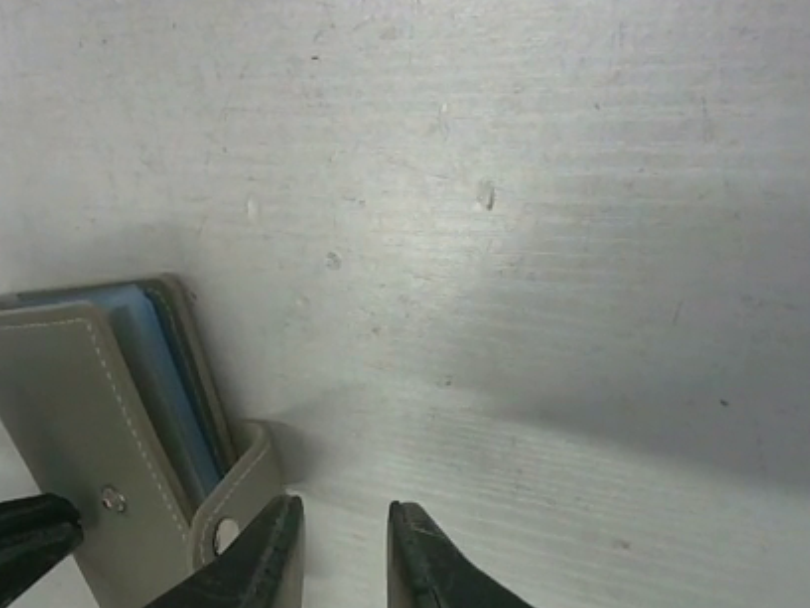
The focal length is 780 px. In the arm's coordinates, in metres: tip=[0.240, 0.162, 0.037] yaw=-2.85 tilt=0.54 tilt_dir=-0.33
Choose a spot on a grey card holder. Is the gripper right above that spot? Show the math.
Grey card holder: pixel (96, 380)
Where the gripper would land: (420, 416)
Offset right in the picture ≈ -0.068 m
Offset up in the picture ≈ 0.007 m
Picture right, in the arm's axes = (cos(yaw), sin(yaw)) = (cos(-2.85), sin(-2.85)) = (-0.958, -0.287)
Picture up, in the arm's axes = (-sin(yaw), cos(yaw)) = (0.287, -0.958)
Move = offset right × picture right + offset up × picture up = -0.068 × (-0.958, -0.287) + 0.007 × (0.287, -0.958) = (0.067, 0.013) m
New position = tip + move = (0.240, 0.162) + (0.067, 0.013) = (0.307, 0.175) m
Distance to move = √(0.067² + 0.013²) = 0.068 m
Lined up (within 0.02 m)? 0.068 ≥ 0.02, so no
